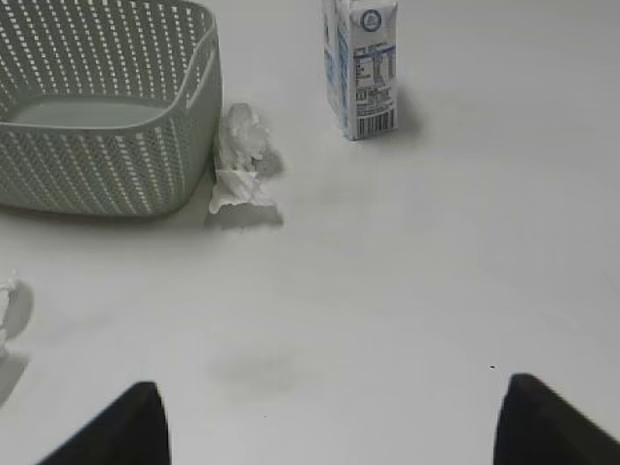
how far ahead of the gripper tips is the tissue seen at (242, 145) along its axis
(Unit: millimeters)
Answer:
372 mm
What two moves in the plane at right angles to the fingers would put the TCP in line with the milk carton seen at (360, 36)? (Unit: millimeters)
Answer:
right 24 mm; up 50 mm
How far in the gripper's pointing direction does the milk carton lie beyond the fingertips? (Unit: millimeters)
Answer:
366 mm
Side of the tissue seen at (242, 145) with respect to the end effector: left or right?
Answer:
left
